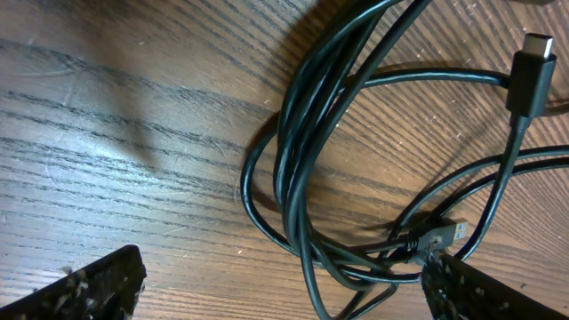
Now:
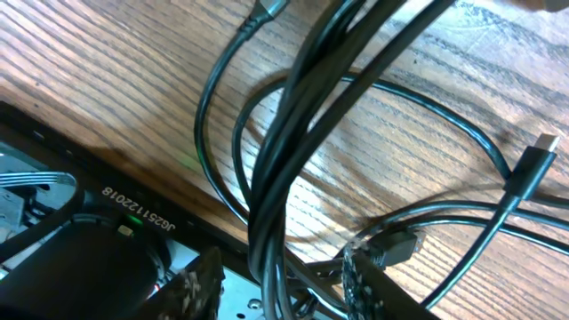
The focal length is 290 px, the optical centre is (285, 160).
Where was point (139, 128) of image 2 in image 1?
out of view
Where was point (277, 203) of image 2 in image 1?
moved
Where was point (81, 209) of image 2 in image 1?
moved
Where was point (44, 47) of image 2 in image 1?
out of view
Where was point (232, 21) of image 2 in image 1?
out of view
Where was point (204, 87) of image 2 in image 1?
out of view
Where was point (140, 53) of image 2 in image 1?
out of view
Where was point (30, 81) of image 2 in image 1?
out of view
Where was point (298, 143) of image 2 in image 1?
moved
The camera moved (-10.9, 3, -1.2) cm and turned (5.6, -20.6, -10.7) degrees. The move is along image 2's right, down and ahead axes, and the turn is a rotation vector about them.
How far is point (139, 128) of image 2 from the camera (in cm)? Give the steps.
In image 1: out of view, so can't triangulate
Estimated depth: about 17.1 cm
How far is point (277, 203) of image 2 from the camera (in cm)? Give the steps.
In image 1: it moved, so can't triangulate
Estimated depth: about 8.6 cm
